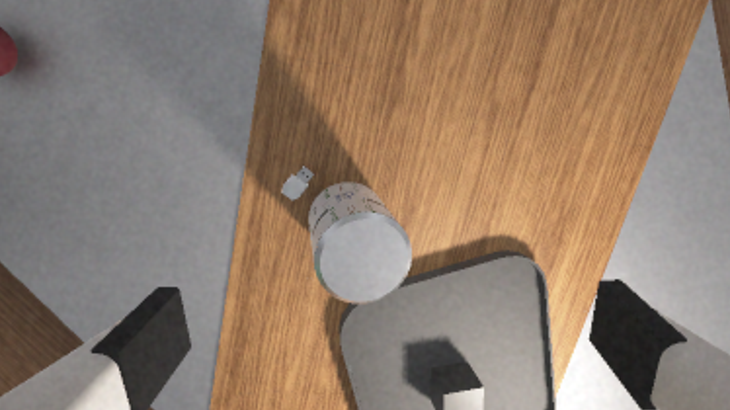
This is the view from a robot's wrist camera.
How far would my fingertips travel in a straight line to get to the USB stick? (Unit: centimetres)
Around 28.9cm.

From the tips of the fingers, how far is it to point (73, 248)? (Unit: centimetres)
Around 37.6cm.

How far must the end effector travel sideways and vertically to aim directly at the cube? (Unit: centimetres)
Right 7.3cm, down 26.7cm.

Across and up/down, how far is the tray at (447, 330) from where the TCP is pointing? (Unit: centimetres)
Right 6.7cm, down 21.8cm.

